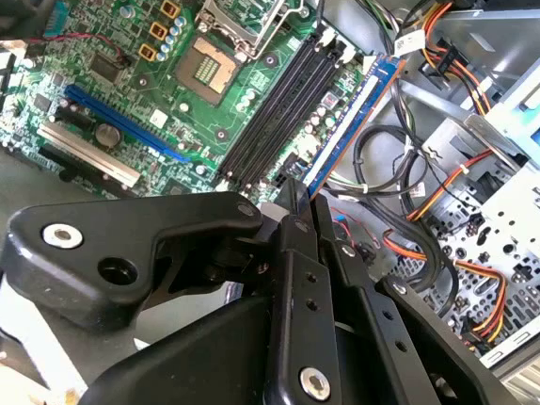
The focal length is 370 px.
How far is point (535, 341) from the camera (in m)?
0.25
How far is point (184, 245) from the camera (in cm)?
9.2
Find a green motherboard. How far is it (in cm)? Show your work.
Pixel: (188, 89)
Edge pixels: (9, 83), (258, 106)
Span in the image = √((258 - 9)² + (106 - 83)²) = 250 px
Physical span ≈ 20.6 cm
Distance from the camera = focal length × physical span / span in the image = 370 × 20.6 / 250 = 30.5 cm
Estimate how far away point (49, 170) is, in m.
0.34
